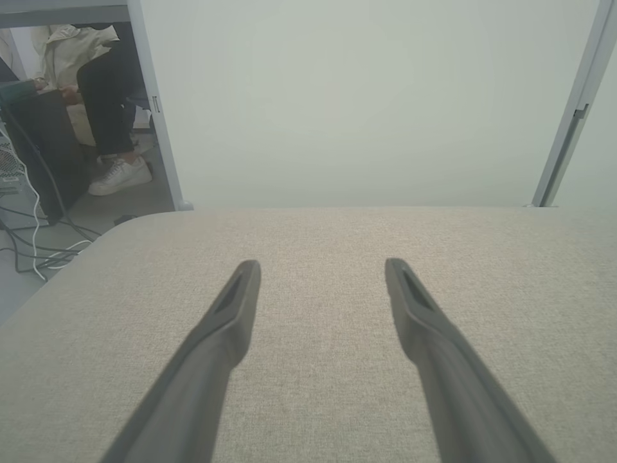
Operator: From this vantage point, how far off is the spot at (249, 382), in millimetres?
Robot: Approximately 249 mm.
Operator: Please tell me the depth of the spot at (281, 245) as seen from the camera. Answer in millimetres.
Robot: Estimated at 419 mm.
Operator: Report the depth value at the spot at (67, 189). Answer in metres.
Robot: 1.277 m from the camera.
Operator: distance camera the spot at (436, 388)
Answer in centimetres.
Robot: It's 6.5 cm away.
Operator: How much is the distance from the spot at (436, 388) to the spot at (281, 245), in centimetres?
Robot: 36.0 cm
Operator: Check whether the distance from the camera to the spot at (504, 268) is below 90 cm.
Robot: yep
